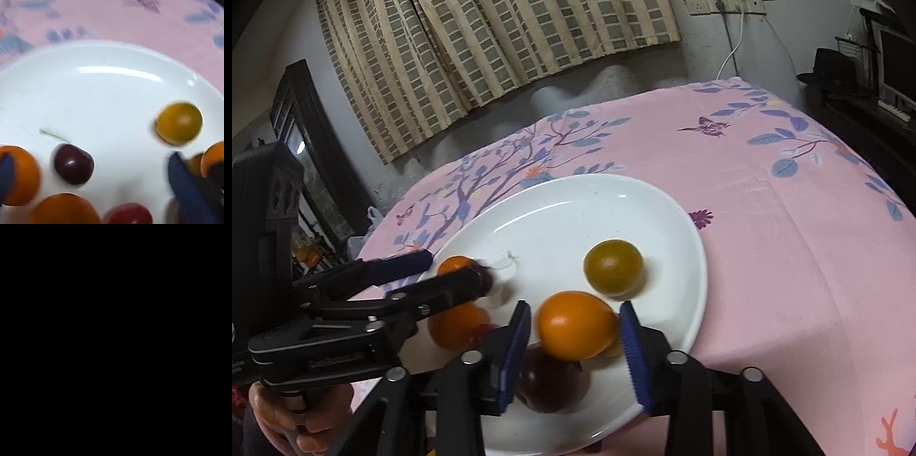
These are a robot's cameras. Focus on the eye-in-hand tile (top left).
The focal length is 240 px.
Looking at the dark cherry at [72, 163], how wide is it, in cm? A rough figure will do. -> 3 cm
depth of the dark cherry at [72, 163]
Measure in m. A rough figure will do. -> 0.15 m
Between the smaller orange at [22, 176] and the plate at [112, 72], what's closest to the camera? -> The smaller orange
